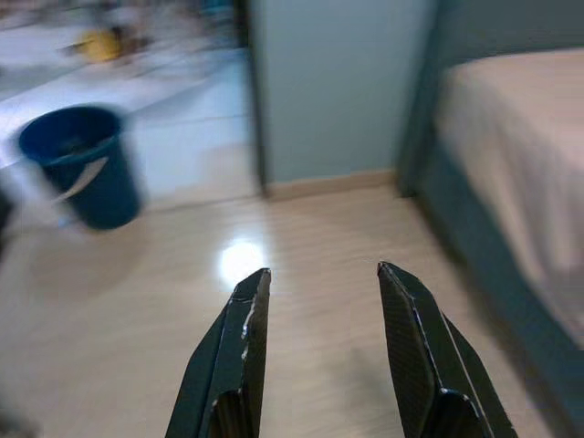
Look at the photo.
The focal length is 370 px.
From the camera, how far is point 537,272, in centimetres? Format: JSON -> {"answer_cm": 66.8}
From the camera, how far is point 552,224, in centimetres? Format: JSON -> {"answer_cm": 63.1}
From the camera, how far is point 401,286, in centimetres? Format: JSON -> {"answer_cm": 9.3}
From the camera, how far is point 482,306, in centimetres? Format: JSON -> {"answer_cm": 91.7}
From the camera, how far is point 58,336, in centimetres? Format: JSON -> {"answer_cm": 87.3}
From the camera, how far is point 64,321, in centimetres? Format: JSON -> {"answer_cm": 89.4}
